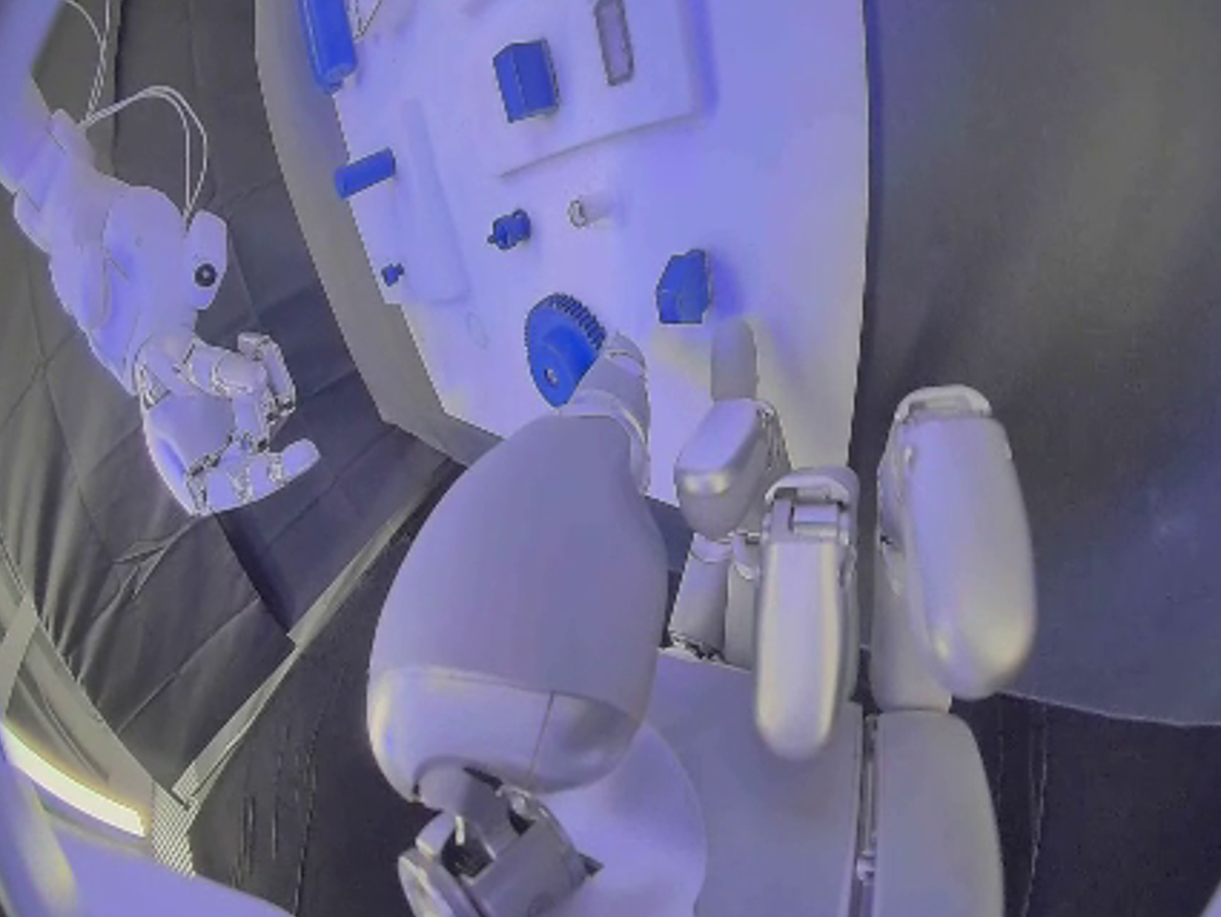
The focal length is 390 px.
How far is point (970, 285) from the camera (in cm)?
9.5
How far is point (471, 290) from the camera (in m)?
0.239
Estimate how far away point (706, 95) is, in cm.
10.6
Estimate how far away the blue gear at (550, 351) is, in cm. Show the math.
Physical span ≈ 4.8 cm
Edges: (532, 377), (584, 305)
Apparent span = sqrt((584 - 532)^2 + (377 - 305)^2) = 89 px
Distance = focal length * physical span / apparent span = 390 * 4.8 / 89 = 21.0 cm
